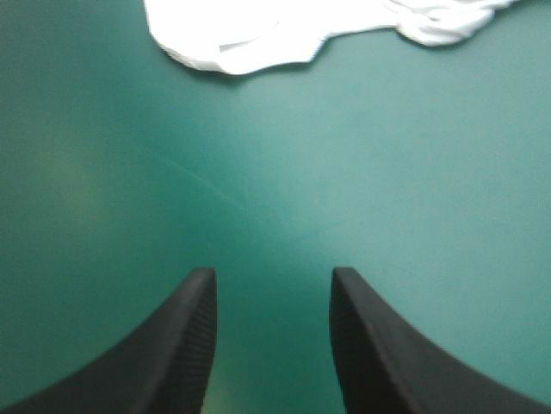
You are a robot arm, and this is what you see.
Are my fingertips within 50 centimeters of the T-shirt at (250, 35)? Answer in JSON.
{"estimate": true}
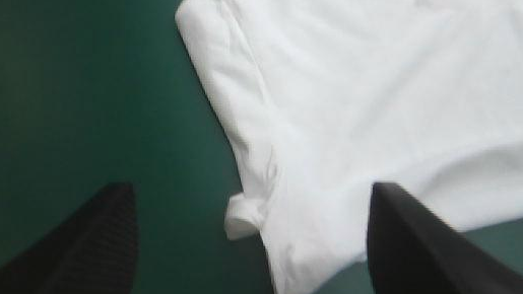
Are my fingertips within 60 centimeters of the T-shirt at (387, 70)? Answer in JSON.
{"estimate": true}
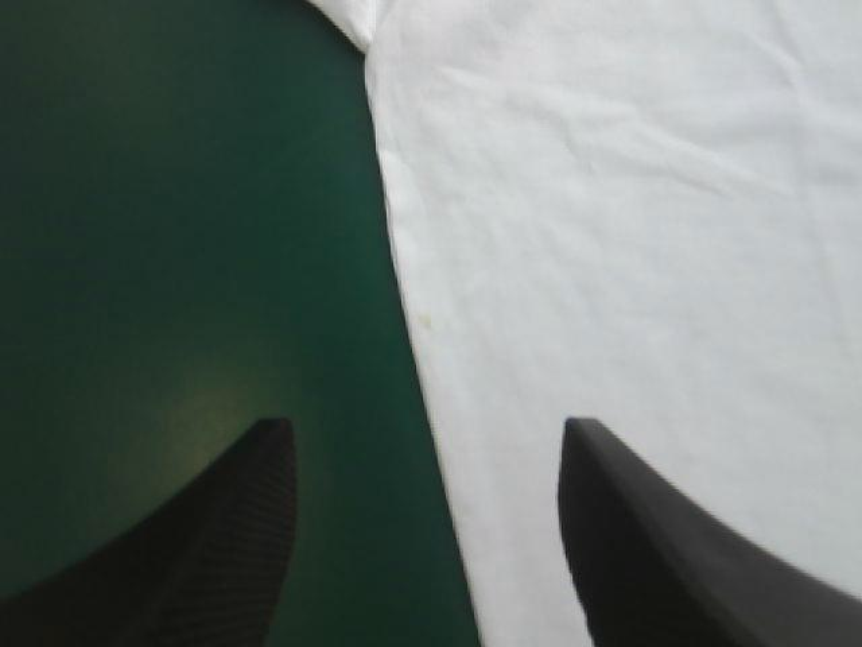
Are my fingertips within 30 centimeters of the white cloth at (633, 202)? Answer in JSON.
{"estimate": true}
